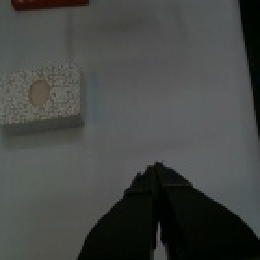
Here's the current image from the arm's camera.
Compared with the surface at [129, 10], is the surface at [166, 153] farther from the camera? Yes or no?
no

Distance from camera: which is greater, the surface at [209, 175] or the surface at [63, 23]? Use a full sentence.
Of the surface at [209, 175] and the surface at [63, 23], the one sitting further away is the surface at [63, 23].

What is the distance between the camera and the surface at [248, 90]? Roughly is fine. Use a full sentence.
The surface at [248, 90] has a depth from the camera of 25 cm.

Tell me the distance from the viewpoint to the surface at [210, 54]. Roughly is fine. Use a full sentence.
Looking through the camera, the surface at [210, 54] is about 26 cm away.

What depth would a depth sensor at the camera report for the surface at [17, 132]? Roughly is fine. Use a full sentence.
The distance between the lens and the surface at [17, 132] is 25 cm.

